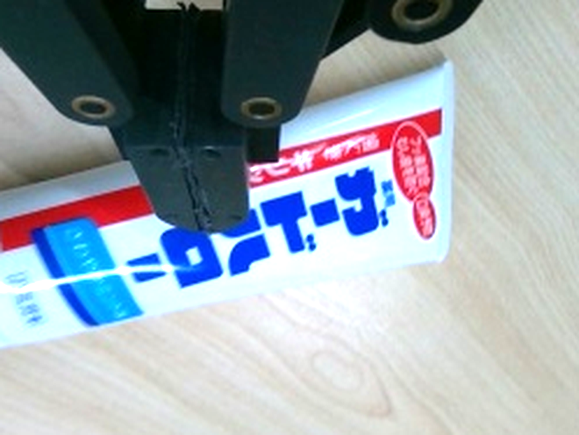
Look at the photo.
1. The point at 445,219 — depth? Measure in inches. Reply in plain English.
Maybe 5.6 inches.
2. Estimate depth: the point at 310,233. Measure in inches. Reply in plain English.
5.1 inches.
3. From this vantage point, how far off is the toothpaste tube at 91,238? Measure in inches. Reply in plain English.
Depth: 4.6 inches.
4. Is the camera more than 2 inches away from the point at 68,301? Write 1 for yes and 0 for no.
1
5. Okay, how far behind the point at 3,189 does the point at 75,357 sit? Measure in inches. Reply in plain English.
I'd say 1.0 inches.
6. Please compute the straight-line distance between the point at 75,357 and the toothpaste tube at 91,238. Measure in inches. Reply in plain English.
Approximately 2.6 inches.
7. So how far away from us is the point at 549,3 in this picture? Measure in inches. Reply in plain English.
5.7 inches or so.
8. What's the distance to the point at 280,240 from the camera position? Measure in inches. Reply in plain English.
About 5.1 inches.
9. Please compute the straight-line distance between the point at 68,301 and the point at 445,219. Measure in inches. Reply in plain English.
Just about 4.0 inches.
